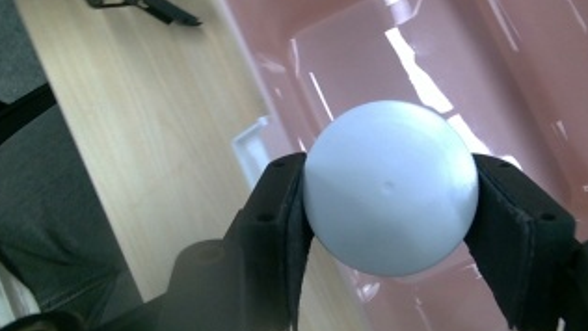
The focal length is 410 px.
Input: Determine whether the white ball @ x=391, y=173 is narrower than 19 millimeters. (Y/N)
Output: N
